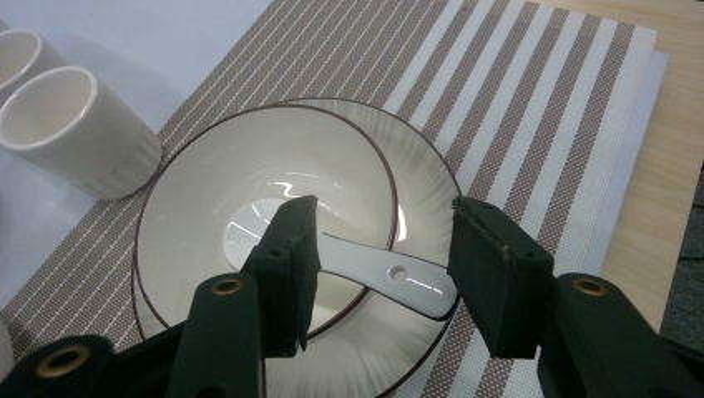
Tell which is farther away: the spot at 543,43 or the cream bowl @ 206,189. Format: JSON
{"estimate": "spot at 543,43"}

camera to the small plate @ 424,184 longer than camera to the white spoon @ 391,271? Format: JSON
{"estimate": true}

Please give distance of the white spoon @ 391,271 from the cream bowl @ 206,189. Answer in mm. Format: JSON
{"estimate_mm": 111}

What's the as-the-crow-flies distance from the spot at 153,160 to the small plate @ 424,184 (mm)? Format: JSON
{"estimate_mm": 188}

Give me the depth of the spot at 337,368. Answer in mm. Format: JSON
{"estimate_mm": 180}

